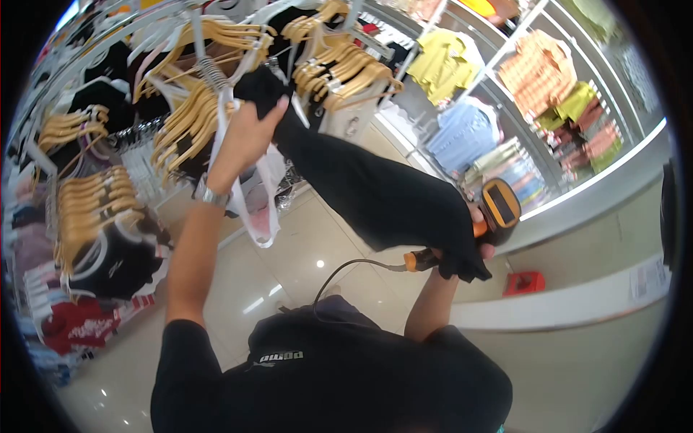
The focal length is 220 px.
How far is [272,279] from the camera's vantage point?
131.5cm

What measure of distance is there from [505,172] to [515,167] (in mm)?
92

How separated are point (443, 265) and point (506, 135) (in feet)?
5.207

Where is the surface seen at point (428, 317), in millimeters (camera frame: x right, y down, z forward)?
(168, 193, 361)

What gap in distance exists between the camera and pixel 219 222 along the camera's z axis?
0.303 meters

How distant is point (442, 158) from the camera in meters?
1.625

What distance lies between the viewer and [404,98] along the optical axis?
179.8 centimetres

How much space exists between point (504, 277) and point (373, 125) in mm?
1928

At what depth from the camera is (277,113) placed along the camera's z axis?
275 mm

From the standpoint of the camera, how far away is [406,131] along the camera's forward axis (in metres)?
1.777

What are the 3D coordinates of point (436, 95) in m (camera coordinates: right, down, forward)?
(0.694, -0.849, 1.301)

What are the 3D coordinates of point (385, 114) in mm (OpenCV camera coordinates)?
(414, -904, 1809)

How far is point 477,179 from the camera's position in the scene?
4.581ft

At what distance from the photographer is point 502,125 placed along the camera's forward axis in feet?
3.847

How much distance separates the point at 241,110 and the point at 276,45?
661 mm

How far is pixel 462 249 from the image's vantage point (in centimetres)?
22.1
